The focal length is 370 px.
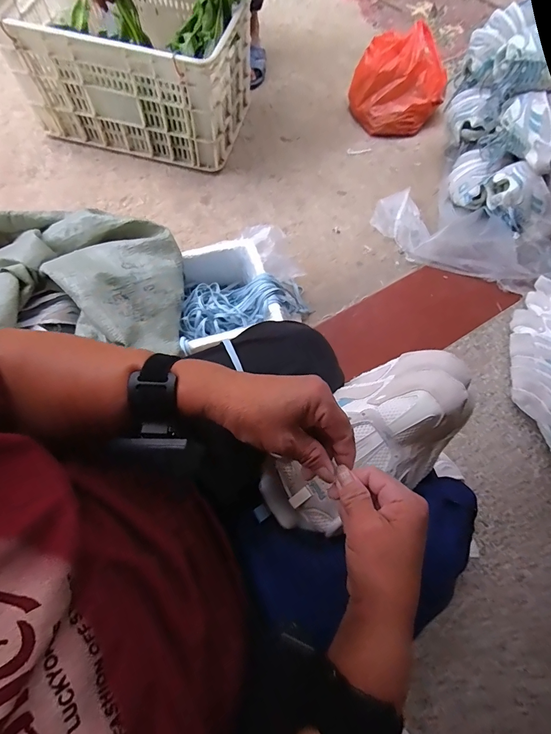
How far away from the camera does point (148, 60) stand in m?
0.89

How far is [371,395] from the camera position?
1.344 feet

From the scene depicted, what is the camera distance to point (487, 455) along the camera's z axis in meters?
0.87

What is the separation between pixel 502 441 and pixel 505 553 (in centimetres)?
24.5

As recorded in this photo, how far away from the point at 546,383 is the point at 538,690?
61.9cm

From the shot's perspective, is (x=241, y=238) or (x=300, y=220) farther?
(x=300, y=220)

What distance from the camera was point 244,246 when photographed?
0.83 meters

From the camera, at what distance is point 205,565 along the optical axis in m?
0.32

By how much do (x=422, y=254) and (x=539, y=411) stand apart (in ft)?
1.56

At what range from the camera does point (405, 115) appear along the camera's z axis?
1.17 metres

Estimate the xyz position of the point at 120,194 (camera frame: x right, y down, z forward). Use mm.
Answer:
(-463, -513, 1103)

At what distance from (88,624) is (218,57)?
1126mm

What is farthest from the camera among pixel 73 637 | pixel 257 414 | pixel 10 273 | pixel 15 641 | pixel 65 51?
pixel 65 51

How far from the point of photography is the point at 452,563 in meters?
0.39

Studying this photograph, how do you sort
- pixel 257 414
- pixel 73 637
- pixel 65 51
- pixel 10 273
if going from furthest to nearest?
pixel 65 51 → pixel 10 273 → pixel 257 414 → pixel 73 637

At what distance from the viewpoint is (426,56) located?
44.38 inches

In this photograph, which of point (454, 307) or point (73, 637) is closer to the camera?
point (73, 637)

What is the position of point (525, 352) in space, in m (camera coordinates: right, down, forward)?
(0.597, -0.034, 0.882)

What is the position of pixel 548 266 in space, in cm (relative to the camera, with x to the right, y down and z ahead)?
(74.6, -27.4, 100.9)

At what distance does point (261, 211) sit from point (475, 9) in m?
1.36

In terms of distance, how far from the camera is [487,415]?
0.90 m

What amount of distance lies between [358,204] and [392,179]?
0.516 ft

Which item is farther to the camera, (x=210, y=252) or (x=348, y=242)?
(x=348, y=242)
